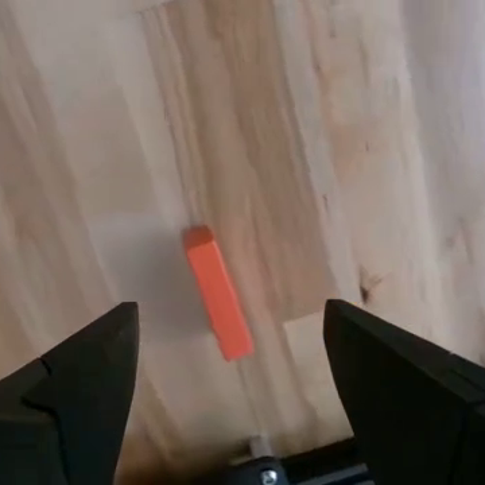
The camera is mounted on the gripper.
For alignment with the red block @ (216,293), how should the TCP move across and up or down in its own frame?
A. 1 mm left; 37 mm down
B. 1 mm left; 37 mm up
A
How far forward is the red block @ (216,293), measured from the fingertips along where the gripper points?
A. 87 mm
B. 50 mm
A
